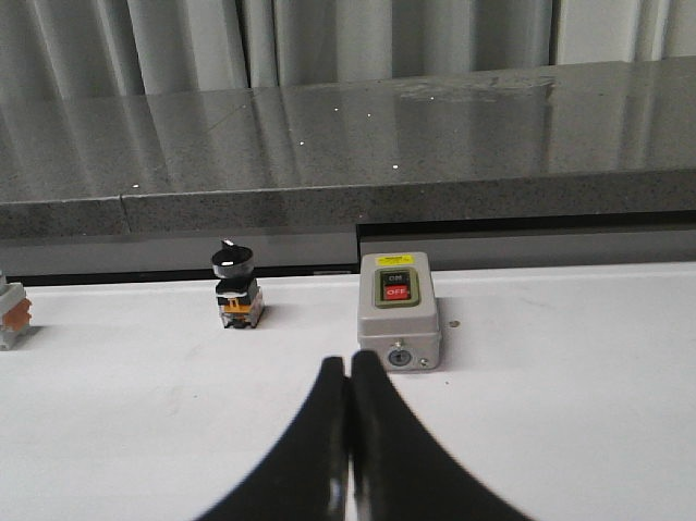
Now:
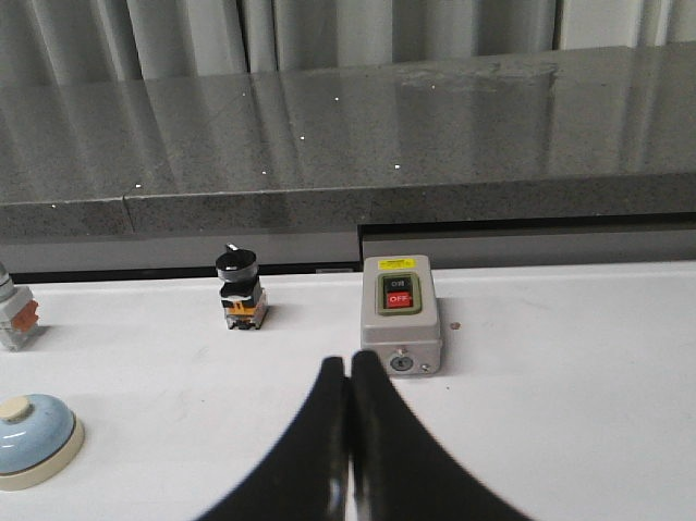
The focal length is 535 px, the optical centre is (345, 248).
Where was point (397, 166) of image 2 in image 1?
[395, 167]
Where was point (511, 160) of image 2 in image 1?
[510, 160]
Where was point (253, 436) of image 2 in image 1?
[246, 431]
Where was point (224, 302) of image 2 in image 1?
[220, 300]
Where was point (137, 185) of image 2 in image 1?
[135, 185]
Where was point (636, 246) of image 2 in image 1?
[637, 246]
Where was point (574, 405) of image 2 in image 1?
[577, 398]
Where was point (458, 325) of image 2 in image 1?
[457, 323]
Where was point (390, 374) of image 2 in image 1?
[388, 370]
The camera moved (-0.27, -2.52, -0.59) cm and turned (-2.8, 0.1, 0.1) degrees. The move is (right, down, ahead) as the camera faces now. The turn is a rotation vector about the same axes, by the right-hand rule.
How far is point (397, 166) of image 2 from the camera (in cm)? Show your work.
In image 1: (395, 167)
Lens distortion: small
Without the rotation = (395, 167) rotated by (2.8, -0.1, -0.1) degrees = (394, 140)
Shift in y = 140 - 166 = -26 px
Pixels from centre = 140 - 248 = -108 px
Depth = (focal length * move down - pixels from centre * move ahead) / shift = (535 * (-2.52) - (-108) * (-0.59)) / (-26) = (-1348.2 - 63.72) / (-26) = -1411.92 / (-26) = 54.3 cm
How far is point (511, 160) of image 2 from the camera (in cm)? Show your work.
In image 1: (510, 160)
Lens distortion: small
Without the rotation = (510, 160) rotated by (2.8, -0.1, -0.1) degrees = (510, 133)
Shift in y = 133 - 160 = -27 px
Pixels from centre = 133 - 248 = -115 px
Depth = (focal length * move down - pixels from centre * move ahead) / shift = (535 * (-2.52) - (-115) * (-0.59)) / (-27) = (-1348.2 - 67.85) / (-27) = -1416.05 / (-27) = 52.4 cm
